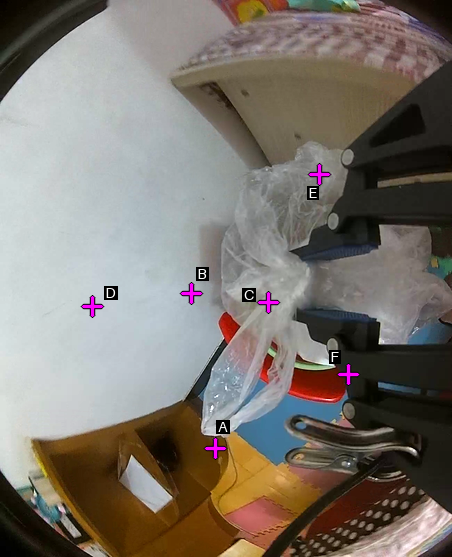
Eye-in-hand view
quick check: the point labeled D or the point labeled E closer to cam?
Closer: the point labeled E
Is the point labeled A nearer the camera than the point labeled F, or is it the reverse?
The point labeled F is closer.
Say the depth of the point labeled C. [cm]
Looks like 12 centimetres.
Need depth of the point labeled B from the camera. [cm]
Depth: 51 centimetres.
